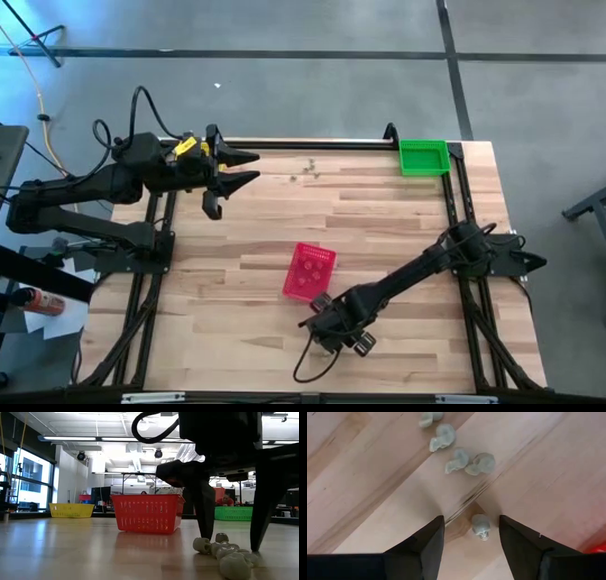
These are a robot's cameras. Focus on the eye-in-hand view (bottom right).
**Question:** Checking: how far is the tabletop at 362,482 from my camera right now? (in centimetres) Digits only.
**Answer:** 10

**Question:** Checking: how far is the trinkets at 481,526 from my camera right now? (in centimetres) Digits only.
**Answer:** 10

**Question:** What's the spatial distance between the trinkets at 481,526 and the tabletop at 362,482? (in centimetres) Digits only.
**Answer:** 9

